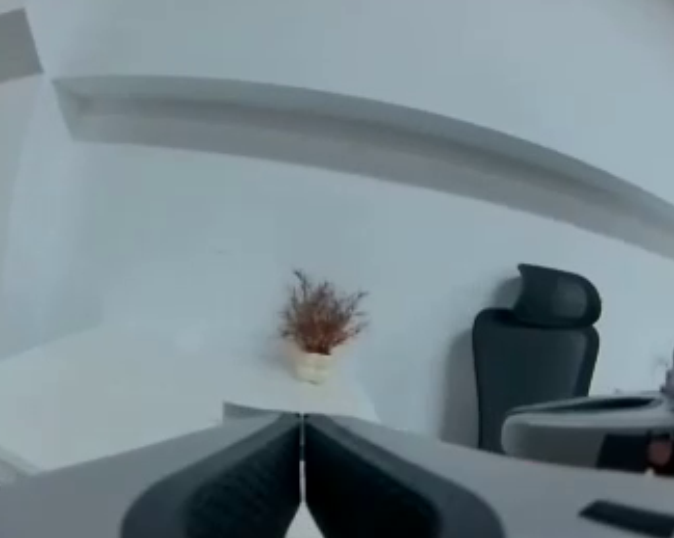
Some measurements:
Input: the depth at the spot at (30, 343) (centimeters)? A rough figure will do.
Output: 73 centimeters
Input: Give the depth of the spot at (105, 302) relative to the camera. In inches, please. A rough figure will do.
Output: 33 inches
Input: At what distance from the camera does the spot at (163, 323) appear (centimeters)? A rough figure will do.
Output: 86 centimeters
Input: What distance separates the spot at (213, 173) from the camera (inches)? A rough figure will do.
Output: 34 inches
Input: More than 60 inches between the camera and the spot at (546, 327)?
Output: No
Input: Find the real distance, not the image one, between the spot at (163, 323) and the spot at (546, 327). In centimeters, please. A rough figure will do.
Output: 118 centimeters
